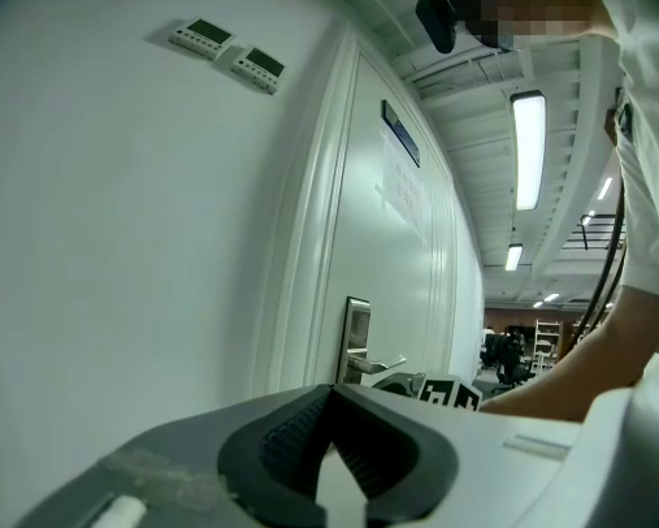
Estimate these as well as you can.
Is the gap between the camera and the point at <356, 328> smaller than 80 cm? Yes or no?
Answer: yes
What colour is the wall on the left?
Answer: White
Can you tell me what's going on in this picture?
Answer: A gripper's view looks up at a closed white door with a metal handle, with a person's arm at the right and an office area with ceiling lights in the background.
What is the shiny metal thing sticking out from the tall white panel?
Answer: A door handle
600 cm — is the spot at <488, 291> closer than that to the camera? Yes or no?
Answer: yes
